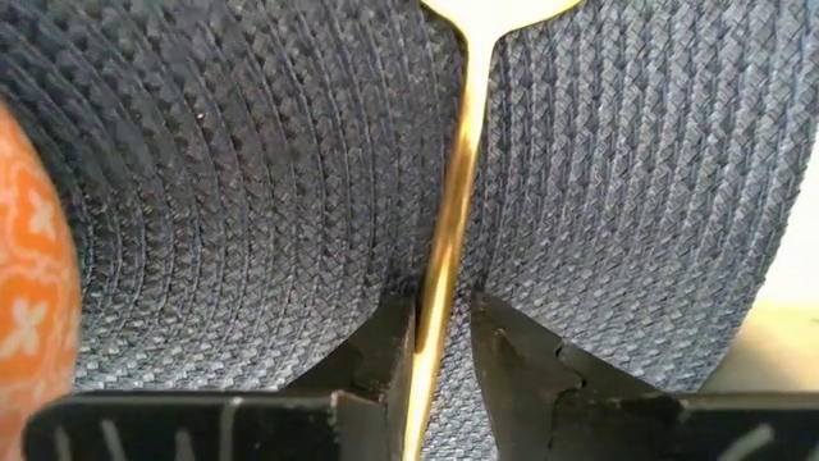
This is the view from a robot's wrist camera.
**Question:** Right or left: which way to slide the gripper toward the orange cup @ [39, 255]?
**Answer:** left

**Question:** Please give the three-axis offset from the jaws to the slim gold spoon @ [484, 19]. (in cm)
**Answer:** 0 cm to the right / 7 cm up / 1 cm back

**Question:** camera to the orange cup @ [39, 255] distance pls
(in cm)
**Answer:** 6 cm

**Question:** how far is the orange cup @ [39, 255] off the gripper line vertically in the hand cam
(in cm)
**Answer:** 3 cm up

